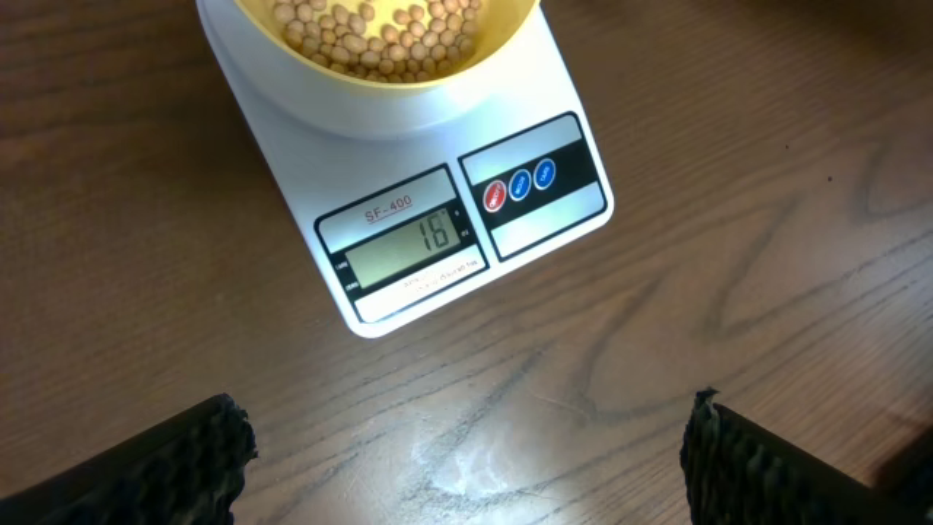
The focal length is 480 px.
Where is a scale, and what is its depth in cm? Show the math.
Pixel: (432, 206)
Edge pixels: (274, 175), (553, 41)
Size in pixels = sqrt((553 - 274)^2 + (175 - 41)^2) = 310 px
True size: about 14.9 cm
Depth = focal length * true size / size in pixels = 480 * 14.9 / 310 = 23.1 cm
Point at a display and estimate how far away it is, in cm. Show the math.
Pixel: (426, 238)
Edge pixels: (354, 270), (452, 226)
Size in pixels = sqrt((452 - 354)^2 + (270 - 226)^2) = 107 px
True size: about 5.0 cm
Depth = focal length * true size / size in pixels = 480 * 5.0 / 107 = 22.4 cm
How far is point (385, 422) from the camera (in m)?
0.236
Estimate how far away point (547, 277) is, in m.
0.258
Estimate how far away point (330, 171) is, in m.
0.209
